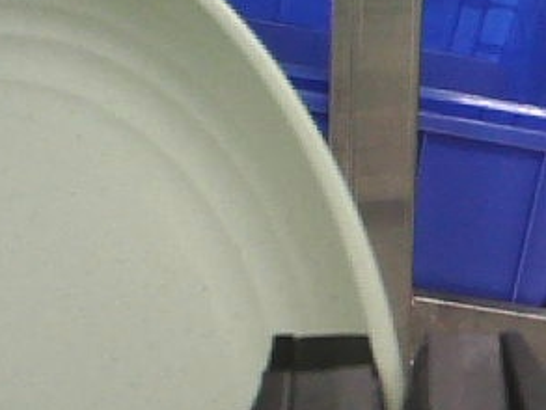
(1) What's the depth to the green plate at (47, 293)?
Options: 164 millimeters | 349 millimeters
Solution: 164 millimeters
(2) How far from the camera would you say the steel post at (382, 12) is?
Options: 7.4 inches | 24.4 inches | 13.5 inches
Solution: 24.4 inches
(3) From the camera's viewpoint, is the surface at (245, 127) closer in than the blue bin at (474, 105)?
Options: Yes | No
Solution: Yes
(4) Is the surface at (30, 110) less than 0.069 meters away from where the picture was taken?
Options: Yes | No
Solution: No
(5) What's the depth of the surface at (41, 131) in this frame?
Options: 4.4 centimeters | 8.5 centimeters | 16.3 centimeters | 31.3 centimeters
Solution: 16.3 centimeters
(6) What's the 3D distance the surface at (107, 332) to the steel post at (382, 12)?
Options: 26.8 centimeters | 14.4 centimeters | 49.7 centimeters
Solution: 49.7 centimeters
